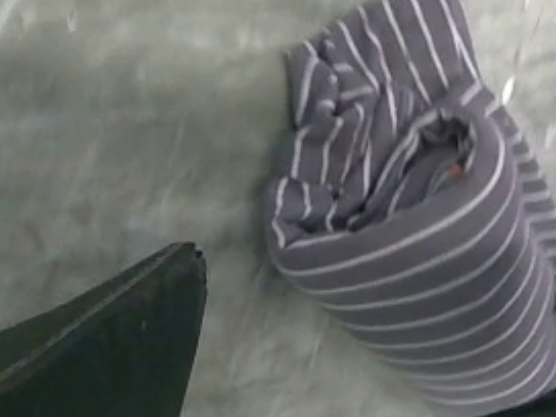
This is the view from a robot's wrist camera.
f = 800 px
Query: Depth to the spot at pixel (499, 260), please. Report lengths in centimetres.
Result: 16.1 centimetres
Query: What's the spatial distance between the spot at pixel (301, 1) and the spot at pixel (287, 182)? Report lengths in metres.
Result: 0.044 metres
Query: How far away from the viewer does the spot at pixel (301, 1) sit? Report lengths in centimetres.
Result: 19.1 centimetres
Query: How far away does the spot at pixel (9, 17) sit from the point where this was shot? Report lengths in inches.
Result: 6.4 inches
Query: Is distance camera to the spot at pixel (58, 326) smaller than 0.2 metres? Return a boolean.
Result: True
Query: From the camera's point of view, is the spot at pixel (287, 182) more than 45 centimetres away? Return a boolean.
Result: False
